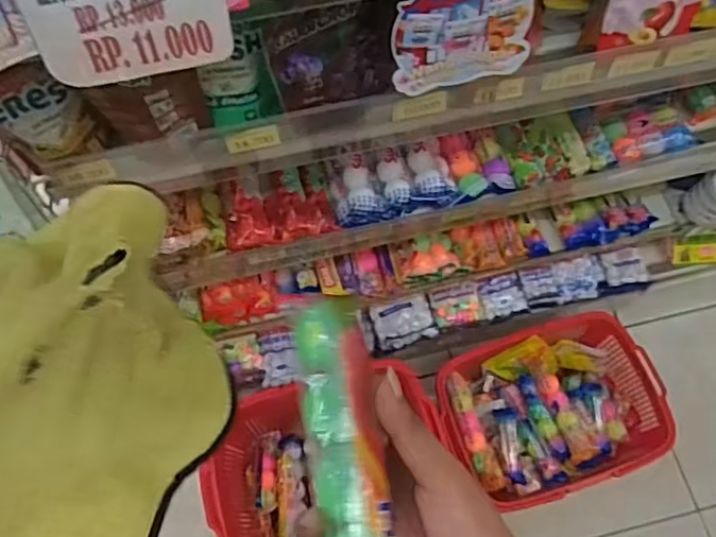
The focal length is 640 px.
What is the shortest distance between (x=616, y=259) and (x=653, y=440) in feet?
1.178

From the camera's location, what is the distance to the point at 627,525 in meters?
1.307

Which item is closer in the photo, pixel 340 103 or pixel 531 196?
pixel 340 103

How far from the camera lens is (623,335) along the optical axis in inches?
48.77

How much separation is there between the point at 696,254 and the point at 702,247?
18mm

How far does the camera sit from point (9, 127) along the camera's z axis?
1.861ft

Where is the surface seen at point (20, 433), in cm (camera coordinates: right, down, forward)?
(-14.5, 7.1, 27.8)

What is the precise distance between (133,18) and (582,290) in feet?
3.558

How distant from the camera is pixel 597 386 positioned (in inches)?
49.50

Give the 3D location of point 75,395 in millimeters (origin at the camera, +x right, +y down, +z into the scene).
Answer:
(-128, 57, 294)

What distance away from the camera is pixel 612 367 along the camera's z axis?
4.184ft

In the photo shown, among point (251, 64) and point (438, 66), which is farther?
point (251, 64)

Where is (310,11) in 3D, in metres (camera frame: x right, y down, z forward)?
(-0.041, -0.227, 0.556)

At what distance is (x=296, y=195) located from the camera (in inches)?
33.29

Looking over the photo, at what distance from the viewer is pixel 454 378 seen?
1.228m

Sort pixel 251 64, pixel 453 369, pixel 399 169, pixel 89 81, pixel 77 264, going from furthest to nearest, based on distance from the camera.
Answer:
pixel 453 369
pixel 399 169
pixel 251 64
pixel 89 81
pixel 77 264

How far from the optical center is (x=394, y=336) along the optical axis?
1215mm

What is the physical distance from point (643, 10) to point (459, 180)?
32.4 cm

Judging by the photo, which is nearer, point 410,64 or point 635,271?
point 410,64

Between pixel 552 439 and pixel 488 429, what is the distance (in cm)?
11.8

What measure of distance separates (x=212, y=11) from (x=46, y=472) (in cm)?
31.2

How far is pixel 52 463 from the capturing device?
29.2 centimetres

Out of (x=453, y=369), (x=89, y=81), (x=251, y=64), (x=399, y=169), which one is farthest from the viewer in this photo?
(x=453, y=369)
